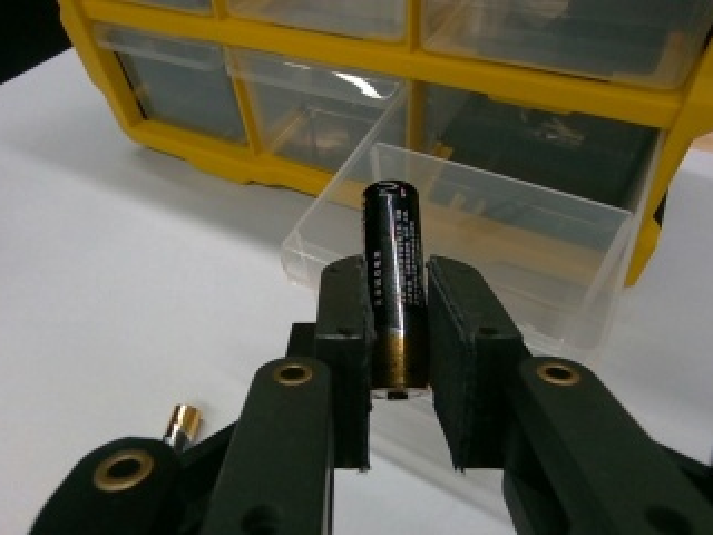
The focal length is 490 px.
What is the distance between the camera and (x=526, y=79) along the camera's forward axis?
216 mm

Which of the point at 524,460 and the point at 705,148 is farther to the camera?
the point at 705,148

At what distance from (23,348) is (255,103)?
20.7cm

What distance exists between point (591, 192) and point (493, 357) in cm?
22.2

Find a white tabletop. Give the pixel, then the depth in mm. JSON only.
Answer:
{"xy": [50, 279], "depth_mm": 320}

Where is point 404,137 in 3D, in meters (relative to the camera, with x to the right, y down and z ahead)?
(0.026, -0.072, 0.267)

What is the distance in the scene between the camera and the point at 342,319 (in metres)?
0.08

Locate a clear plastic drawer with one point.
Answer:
[504,239]

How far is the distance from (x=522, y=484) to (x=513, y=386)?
0.01 m

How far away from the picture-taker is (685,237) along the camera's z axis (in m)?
0.30

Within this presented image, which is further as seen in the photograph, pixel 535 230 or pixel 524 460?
pixel 535 230

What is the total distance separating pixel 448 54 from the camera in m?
0.23

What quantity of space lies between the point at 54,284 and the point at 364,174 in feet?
0.75

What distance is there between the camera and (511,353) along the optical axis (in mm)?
75

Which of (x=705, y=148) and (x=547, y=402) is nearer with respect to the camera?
(x=547, y=402)

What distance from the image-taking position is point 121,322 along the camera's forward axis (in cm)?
29.2

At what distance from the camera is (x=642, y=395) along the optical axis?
239 millimetres

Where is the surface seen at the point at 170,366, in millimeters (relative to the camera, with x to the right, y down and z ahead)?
(-104, 55, 270)

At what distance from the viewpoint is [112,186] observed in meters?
0.38

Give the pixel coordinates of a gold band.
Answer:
(399, 357)
